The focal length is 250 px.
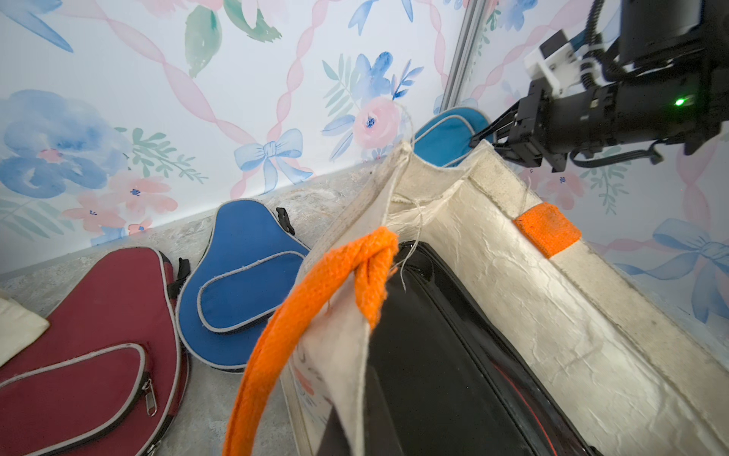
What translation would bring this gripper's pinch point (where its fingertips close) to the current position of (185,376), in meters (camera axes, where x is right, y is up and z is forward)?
(-0.200, -0.104, 0.198)

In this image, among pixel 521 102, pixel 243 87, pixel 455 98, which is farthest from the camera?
pixel 455 98

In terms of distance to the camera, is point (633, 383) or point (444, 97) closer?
point (633, 383)

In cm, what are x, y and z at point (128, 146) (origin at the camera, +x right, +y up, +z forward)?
(-35.5, 12.5, 39.3)

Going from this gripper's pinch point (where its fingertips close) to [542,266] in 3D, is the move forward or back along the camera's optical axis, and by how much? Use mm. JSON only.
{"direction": "forward", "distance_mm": 144}

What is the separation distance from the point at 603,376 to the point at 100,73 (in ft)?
2.14

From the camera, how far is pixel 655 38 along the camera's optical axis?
0.21 m

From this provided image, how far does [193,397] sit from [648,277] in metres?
0.78

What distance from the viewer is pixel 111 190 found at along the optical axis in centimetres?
41.1

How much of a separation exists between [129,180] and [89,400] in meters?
0.31

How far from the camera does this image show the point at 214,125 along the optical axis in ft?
1.45

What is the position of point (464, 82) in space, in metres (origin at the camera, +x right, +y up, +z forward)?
(0.277, 0.368, 0.668)

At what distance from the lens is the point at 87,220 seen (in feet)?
1.36

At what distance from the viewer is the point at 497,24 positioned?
0.57 m

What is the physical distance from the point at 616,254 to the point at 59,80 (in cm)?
94.9

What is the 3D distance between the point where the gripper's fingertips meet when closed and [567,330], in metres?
0.24

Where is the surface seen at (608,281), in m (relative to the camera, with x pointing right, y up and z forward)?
(0.219, -0.040, 0.224)

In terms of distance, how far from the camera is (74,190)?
0.39 m

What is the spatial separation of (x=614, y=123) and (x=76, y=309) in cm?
62.4

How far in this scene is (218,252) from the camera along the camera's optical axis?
383mm

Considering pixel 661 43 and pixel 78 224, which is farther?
pixel 78 224

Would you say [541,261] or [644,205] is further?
[644,205]

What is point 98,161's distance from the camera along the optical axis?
38.3 cm

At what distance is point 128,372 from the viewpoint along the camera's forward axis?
0.864 feet

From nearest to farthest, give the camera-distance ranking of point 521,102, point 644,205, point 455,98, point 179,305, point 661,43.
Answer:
point 661,43 → point 521,102 → point 179,305 → point 644,205 → point 455,98

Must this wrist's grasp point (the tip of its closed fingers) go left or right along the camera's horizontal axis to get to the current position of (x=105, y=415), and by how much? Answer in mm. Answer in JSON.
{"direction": "left", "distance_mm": 239}

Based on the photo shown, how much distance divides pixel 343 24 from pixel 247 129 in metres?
0.25
